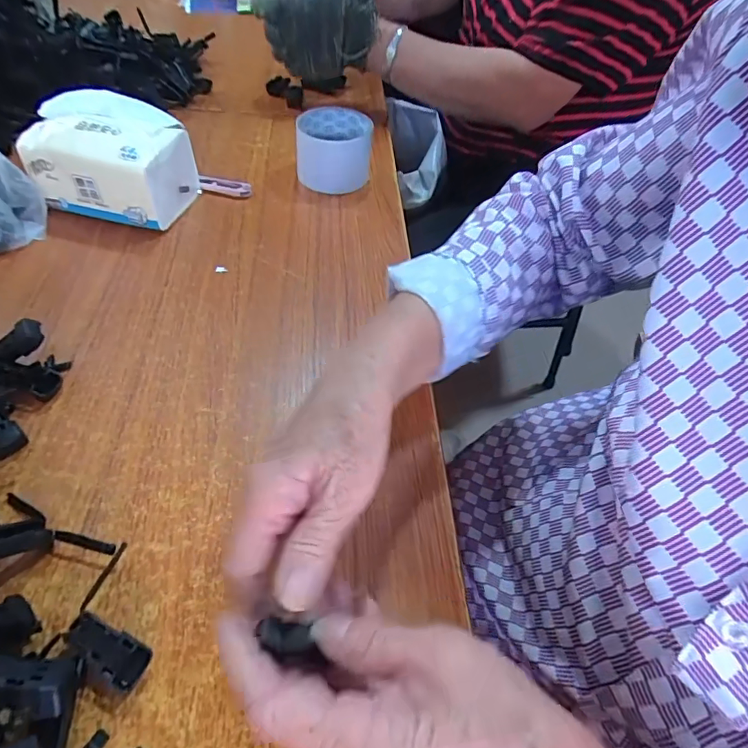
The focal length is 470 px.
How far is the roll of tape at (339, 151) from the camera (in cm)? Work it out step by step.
Edge pixels: (334, 106), (334, 196)
Physical size ≈ 10.4 cm
Apparent size = 196 − 106 = 90 px
Depth = focal length × physical size ÷ apparent size = 470 × 10.4 ÷ 90 = 54.3 cm
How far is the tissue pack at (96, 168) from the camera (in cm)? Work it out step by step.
Edge pixels: (18, 159), (195, 159)
Physical size ≈ 17.7 cm
Apparent size = 195 − 18 = 177 px
Depth = focal length × physical size ÷ apparent size = 470 × 17.7 ÷ 177 = 47.0 cm
